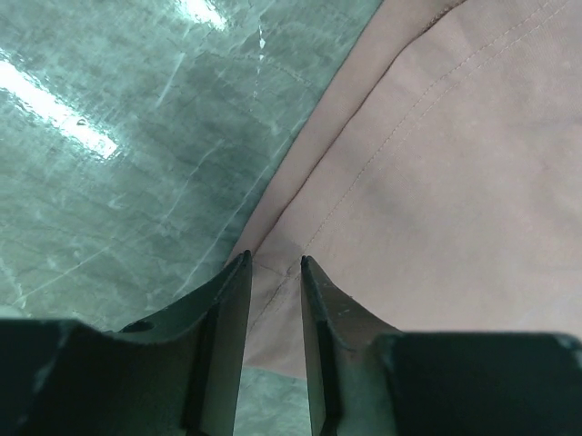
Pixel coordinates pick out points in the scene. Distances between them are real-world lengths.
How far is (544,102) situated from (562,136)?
0.084 feet

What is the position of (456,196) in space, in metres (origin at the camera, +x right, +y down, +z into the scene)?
(0.084, -0.012, 0.178)

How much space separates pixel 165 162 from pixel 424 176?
11.5 centimetres

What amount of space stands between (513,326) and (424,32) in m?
0.199

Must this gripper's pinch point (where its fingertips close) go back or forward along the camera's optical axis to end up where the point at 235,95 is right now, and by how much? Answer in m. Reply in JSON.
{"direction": "back", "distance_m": 0.019}

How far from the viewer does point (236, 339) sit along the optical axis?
4.33 inches

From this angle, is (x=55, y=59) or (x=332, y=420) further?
(x=55, y=59)

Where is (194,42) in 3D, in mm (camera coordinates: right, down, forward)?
(-32, -60, 120)

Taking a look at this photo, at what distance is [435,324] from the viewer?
21.3cm

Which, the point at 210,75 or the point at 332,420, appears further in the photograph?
the point at 210,75

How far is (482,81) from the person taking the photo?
0.512 feet

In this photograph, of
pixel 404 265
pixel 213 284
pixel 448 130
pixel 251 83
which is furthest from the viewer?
pixel 404 265

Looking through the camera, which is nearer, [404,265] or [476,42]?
[476,42]

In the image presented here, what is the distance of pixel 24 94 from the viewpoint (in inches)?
4.42

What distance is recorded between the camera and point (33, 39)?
4.23 inches

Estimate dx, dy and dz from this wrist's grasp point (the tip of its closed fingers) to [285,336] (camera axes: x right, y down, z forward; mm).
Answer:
(4, 42, 33)

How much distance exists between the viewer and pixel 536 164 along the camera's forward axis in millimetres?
184

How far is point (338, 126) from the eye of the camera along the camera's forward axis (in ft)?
0.480

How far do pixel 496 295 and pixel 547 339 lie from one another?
0.215 metres

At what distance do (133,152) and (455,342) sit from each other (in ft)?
0.409

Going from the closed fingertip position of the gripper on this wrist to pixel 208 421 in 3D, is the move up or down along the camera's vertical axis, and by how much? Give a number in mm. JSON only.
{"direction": "down", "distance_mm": 27}

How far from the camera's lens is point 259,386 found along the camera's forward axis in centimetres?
19.3

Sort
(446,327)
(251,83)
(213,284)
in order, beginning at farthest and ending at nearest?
(446,327), (251,83), (213,284)

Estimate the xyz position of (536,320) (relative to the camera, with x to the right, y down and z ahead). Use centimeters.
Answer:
(16.9, 6.8, 24.0)

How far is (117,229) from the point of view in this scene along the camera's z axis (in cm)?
13.8

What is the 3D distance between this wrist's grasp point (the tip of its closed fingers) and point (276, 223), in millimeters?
17
